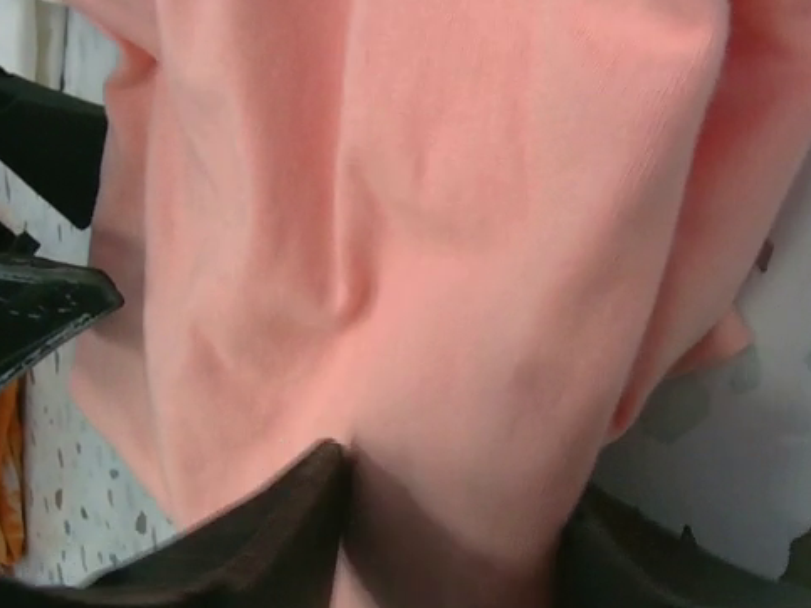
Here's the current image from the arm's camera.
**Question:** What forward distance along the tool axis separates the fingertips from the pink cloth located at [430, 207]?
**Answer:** 0.013 m

